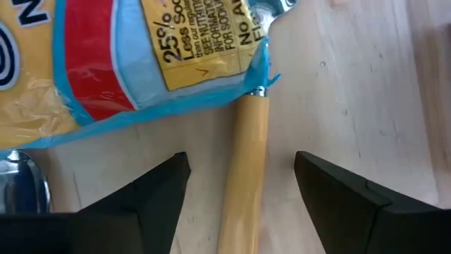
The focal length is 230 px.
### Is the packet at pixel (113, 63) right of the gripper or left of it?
left

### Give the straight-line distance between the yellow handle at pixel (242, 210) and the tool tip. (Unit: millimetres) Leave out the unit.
22

